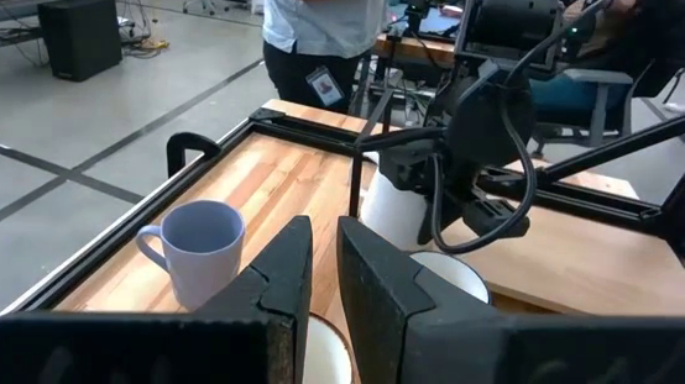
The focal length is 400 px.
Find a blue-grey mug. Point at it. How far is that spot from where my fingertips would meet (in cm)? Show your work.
Where the fingertips would meet: pixel (329, 235), depth ≈ 11.0 cm
Blue-grey mug: pixel (199, 231), depth ≈ 46.4 cm
Ahead = object depth − fingertip depth = 46.4 − 11.0 = 35.4 cm
Right of the fingertips ≈ -11.7 cm
Down from the fingertips ≈ 5.8 cm
Straight-line distance = √(ahead² + right² + down²) = √(35.4² + (-11.7)² + 5.8²) = 37.7 cm
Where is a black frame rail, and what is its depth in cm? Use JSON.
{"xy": [628, 212], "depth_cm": 64.8}
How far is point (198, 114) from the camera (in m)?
2.933
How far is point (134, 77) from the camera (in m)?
3.461
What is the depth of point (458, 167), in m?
0.371
